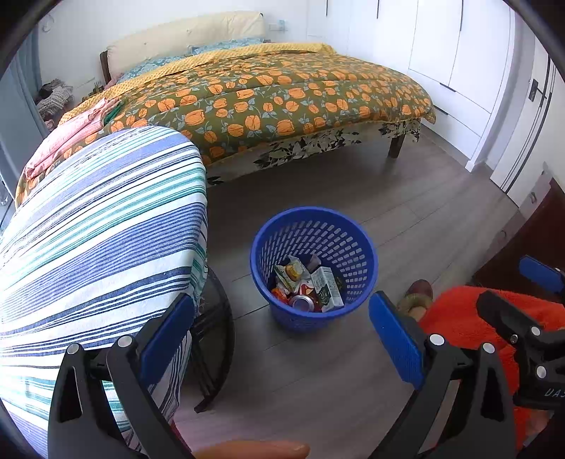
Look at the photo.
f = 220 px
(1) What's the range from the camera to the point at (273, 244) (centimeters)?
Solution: It's 51 cm away.
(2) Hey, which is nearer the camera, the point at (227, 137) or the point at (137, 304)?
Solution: That's the point at (137, 304).
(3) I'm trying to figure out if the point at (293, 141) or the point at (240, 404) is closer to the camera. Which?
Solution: The point at (240, 404) is nearer the lens.
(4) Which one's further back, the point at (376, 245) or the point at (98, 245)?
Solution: The point at (376, 245) is further away.
